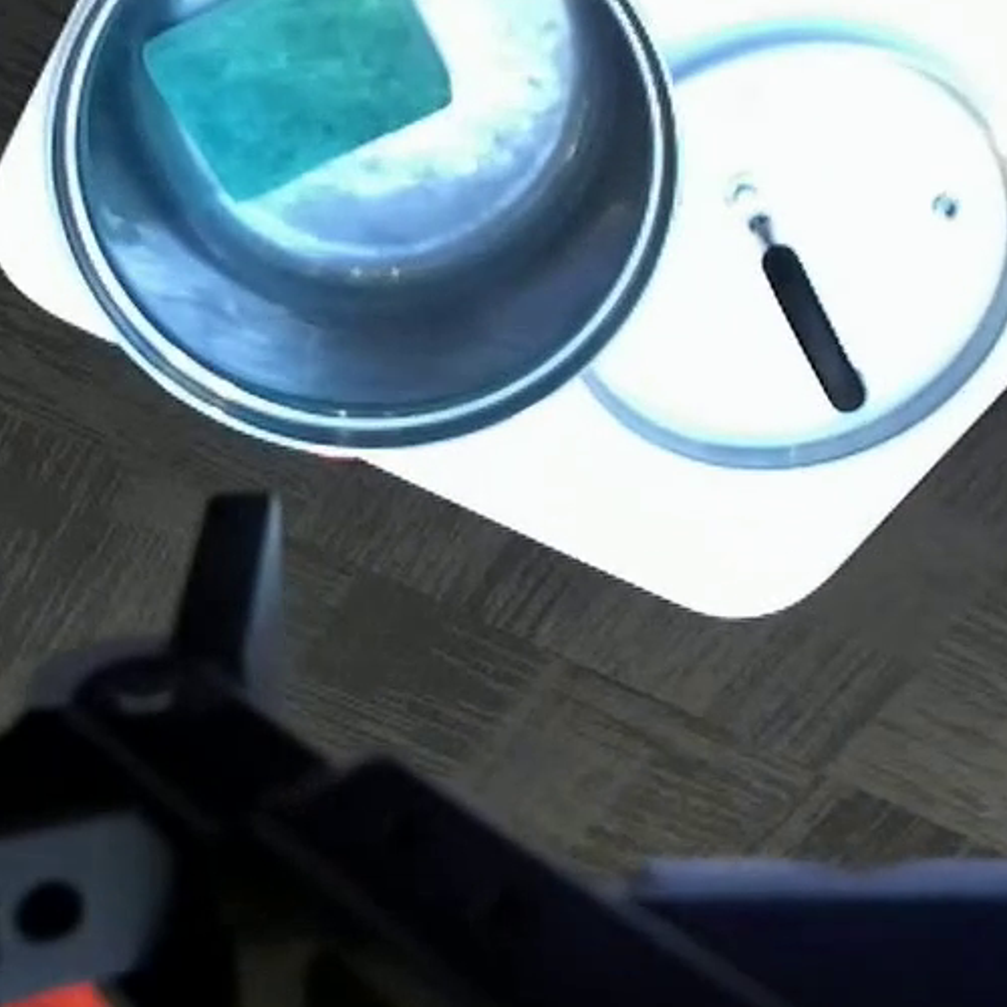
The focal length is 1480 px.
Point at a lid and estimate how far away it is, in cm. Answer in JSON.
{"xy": [816, 321], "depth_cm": 46.9}
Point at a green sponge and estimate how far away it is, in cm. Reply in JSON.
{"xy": [297, 69], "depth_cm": 47.9}
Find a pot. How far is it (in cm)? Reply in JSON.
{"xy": [369, 166], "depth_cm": 51.6}
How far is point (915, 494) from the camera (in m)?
1.333
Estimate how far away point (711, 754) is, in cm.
148.8
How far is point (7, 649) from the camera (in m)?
1.407
